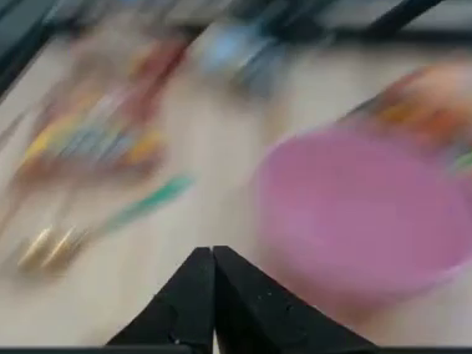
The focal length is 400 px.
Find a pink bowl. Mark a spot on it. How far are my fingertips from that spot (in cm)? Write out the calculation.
Where the fingertips would meet: pixel (216, 265), depth ≈ 11.0 cm
Pink bowl: pixel (371, 227), depth ≈ 32.0 cm
Forward = object depth - fingertip depth = 32.0 - 11.0 = 21.0 cm
Right of the fingertips ≈ 14.3 cm
Down from the fingertips ≈ 0.7 cm
Total distance = √(forward² + right² + down²) = √(21.0² + 14.3² + 0.7²) = 25.4 cm
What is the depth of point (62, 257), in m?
0.313
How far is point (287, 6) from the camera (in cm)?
56.3
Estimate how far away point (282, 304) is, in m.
0.071
